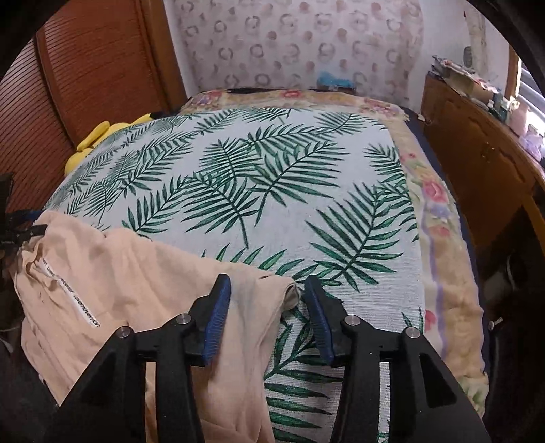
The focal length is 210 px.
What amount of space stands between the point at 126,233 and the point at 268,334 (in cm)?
14.7

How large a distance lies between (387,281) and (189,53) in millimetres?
2504

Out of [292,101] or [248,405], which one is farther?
[292,101]

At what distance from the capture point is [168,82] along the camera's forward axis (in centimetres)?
111.4

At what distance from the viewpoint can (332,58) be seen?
1.362 m

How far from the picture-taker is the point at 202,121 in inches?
13.18

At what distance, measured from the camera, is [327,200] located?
7.09 inches

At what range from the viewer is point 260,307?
0.106 meters

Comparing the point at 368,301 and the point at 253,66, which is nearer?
the point at 368,301

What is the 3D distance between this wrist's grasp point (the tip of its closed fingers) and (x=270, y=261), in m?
0.024

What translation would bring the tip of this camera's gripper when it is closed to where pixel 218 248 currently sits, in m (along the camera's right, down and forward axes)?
(-0.039, -0.019, 0.033)

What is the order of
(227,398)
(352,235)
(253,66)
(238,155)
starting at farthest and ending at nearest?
(253,66) > (238,155) > (352,235) > (227,398)

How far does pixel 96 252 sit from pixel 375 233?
25.4 centimetres

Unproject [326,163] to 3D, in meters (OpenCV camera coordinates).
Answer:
(0.065, -0.068, 0.213)

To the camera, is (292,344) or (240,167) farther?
(240,167)

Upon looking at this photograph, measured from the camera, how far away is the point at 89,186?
0.273 metres

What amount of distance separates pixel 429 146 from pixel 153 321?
1145 mm

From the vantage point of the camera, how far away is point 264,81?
67.54 inches

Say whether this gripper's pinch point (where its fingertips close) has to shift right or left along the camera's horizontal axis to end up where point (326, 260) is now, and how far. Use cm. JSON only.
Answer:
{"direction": "right", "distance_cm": 4.1}

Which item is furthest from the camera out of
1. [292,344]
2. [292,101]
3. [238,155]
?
[292,101]

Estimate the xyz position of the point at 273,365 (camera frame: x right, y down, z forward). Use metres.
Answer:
(0.004, 0.082, 0.105)

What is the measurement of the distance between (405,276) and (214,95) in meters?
1.500

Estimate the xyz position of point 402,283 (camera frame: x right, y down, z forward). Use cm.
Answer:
(9.8, 4.1, 12.4)

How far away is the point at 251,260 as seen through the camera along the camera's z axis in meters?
0.153

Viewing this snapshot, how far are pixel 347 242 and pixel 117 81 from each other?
4.332ft

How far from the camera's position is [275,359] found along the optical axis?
0.351 feet

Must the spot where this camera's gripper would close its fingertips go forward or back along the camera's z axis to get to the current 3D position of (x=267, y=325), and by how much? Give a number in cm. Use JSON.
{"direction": "back", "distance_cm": 2.9}
